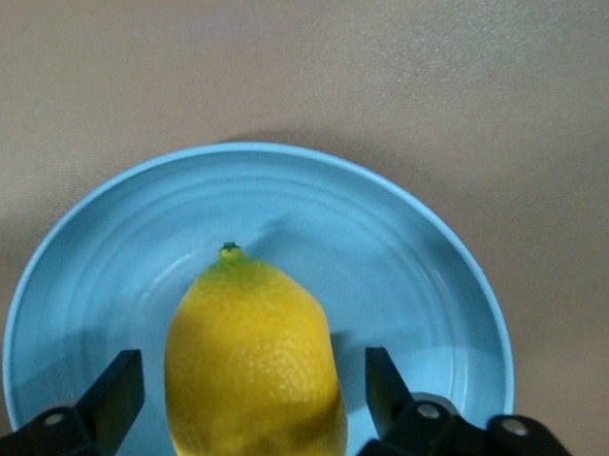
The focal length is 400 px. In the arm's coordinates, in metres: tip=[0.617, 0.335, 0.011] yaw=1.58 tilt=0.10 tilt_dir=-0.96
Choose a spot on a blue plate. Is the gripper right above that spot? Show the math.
Blue plate: pixel (382, 239)
Going straight down, the gripper lands at: (254, 355)
Error right in the image: about 0.050 m
Error up in the image: about 0.049 m
Image right, in the arm's axes = (cos(yaw), sin(yaw)) = (cos(1.58), sin(1.58)) = (-0.009, 1.000)
Image up, in the arm's axes = (-sin(yaw), cos(yaw)) = (-1.000, -0.009)
Move = error right * image right + error up * image up = 0.050 * (-0.009, 1.000) + 0.049 * (-1.000, -0.009) = (-0.049, 0.050) m
New position = tip + move = (0.617, 0.335) + (-0.049, 0.050) = (0.568, 0.385) m
Length of the move = sqrt((-0.049)^2 + 0.050^2) = 0.070 m
Lined up (within 0.02 m)? 0.070 >= 0.02, so no
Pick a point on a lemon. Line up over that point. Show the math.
Lemon: pixel (255, 358)
Going straight down, the gripper lands at: (254, 355)
Error right in the image: about 0.006 m
Error up in the image: about 0.024 m
Image right, in the arm's axes = (cos(yaw), sin(yaw)) = (cos(1.58), sin(1.58)) = (-0.009, 1.000)
Image up, in the arm's axes = (-sin(yaw), cos(yaw)) = (-1.000, -0.009)
Move = error right * image right + error up * image up = 0.006 * (-0.009, 1.000) + 0.024 * (-1.000, -0.009) = (-0.024, 0.006) m
New position = tip + move = (0.617, 0.335) + (-0.024, 0.006) = (0.593, 0.341) m
Length of the move = sqrt((-0.024)^2 + 0.006^2) = 0.025 m
Lined up already (within 0.02 m)? 0.025 >= 0.02, so no
